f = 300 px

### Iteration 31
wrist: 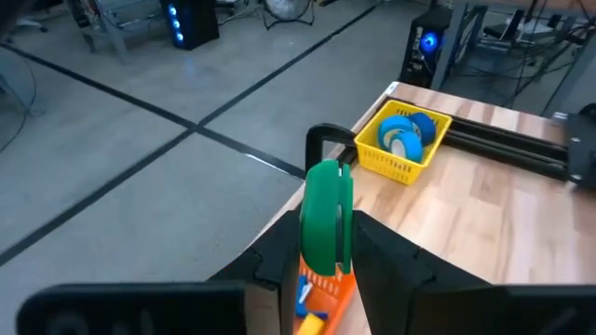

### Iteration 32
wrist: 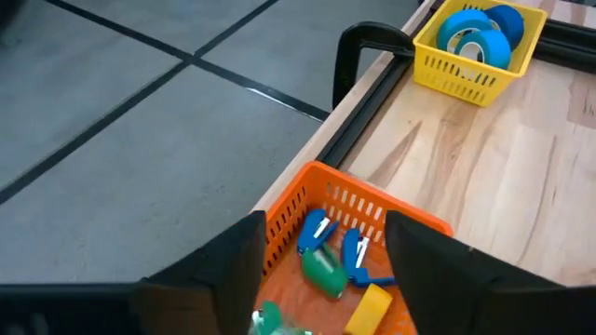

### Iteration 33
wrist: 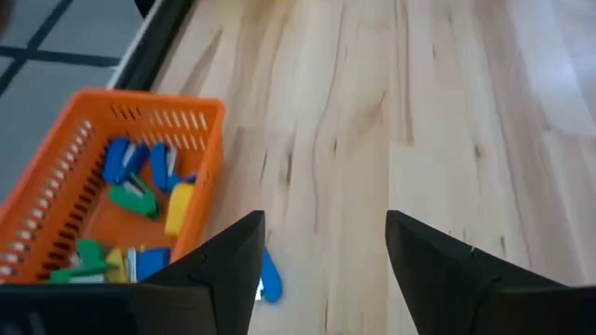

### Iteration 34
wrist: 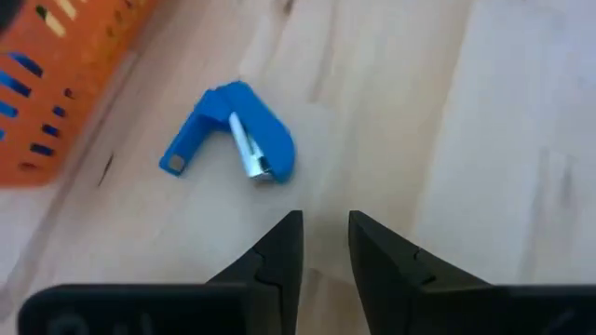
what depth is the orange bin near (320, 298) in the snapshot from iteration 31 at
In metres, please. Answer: 0.34
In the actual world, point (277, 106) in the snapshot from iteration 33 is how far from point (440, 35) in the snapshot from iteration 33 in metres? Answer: 0.19
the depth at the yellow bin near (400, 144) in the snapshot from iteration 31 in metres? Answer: 0.47
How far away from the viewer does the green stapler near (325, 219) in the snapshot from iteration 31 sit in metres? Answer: 0.10
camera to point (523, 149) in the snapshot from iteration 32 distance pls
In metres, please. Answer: 0.31
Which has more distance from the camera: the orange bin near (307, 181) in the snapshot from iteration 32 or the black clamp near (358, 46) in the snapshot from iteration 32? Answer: black clamp
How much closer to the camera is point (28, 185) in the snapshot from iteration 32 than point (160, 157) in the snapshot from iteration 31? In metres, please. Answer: 0.52
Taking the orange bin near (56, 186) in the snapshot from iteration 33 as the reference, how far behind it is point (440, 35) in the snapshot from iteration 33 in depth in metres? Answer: 0.11
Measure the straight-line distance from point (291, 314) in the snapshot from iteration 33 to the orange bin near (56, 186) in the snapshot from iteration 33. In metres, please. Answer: 0.18
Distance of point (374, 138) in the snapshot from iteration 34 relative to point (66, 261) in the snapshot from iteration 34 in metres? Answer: 0.12
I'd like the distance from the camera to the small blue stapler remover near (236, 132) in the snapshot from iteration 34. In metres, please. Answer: 0.11
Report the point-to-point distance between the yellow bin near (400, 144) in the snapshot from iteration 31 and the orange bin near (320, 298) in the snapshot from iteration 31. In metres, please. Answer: 0.26
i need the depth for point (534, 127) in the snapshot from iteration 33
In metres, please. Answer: 0.26
